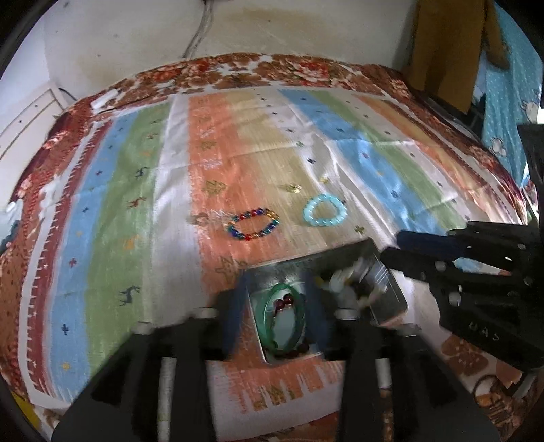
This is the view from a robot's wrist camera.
From where this photo was taken, how far away is the bed at (136,170)? (Unit: m) Answer in a sentence.
Answer: The range from the camera to the bed at (136,170) is 0.340 m.
Compare pixel (276,222) with the tray at (391,279): which one is closer to the camera? Answer in a sentence.
Answer: Checking pixel (276,222) against the tray at (391,279), the one with less depth is the tray at (391,279).
So how far away from us is pixel (382,117) in this picture? (Unit: m) Tell me briefly.
Answer: Pixel (382,117) has a depth from the camera of 0.606 m.
